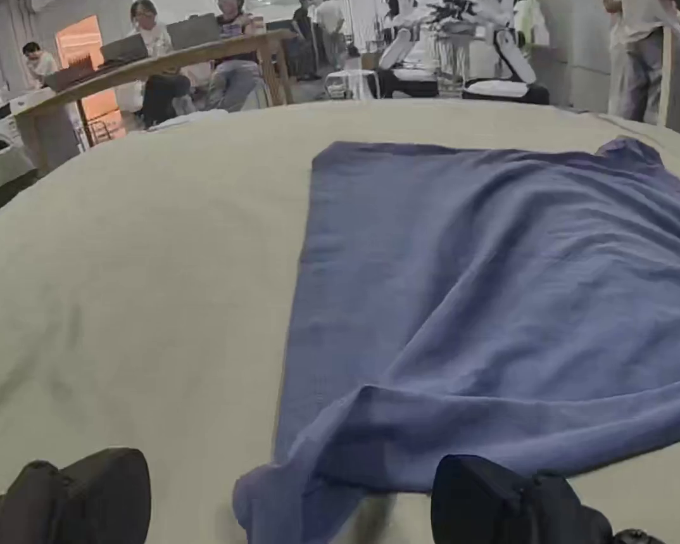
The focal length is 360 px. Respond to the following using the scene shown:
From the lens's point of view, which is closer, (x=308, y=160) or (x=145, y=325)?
(x=145, y=325)

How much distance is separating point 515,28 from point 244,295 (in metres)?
3.209

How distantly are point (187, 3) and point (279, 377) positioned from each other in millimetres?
8847

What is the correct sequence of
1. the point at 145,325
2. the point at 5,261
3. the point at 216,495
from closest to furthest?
the point at 216,495 → the point at 145,325 → the point at 5,261

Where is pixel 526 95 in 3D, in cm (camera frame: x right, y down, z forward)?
(149.2, -138.5, 241.6)

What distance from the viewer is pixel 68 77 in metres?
1.661

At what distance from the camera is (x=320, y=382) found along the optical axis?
0.180m

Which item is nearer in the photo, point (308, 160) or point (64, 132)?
point (308, 160)

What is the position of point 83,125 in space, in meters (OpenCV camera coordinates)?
(-1.851, -1.147, 2.082)

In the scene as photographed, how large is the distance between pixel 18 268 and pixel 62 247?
0.065 metres

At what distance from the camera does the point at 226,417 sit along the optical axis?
0.533 ft

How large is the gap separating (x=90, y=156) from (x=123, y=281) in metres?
0.836

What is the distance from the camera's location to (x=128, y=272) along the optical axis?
28.2 centimetres

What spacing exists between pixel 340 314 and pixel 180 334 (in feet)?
0.340

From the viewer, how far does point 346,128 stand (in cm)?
64.5

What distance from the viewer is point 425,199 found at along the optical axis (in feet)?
1.136

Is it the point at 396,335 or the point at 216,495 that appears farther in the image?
the point at 396,335

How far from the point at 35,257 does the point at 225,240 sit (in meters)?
0.269

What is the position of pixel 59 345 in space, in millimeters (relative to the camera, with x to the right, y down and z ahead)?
(-205, 52, 206)

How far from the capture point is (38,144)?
1.633 m

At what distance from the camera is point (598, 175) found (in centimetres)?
40.3

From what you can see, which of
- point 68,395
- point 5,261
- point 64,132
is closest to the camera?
point 68,395

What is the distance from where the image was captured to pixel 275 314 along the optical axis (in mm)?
225
